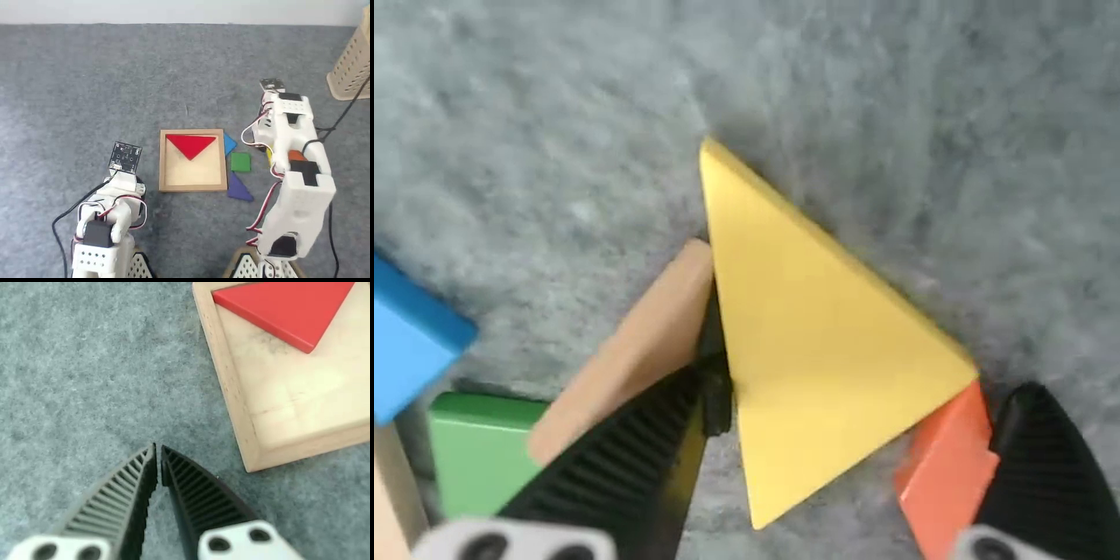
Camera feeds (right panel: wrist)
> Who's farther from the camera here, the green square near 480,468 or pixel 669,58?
The green square near 480,468
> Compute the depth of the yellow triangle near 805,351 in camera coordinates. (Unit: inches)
~4.0 inches
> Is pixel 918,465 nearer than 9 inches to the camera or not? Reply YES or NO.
YES
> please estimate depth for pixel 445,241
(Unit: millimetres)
~102 millimetres
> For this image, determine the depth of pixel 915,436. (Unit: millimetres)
~116 millimetres
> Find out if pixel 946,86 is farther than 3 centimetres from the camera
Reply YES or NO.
YES
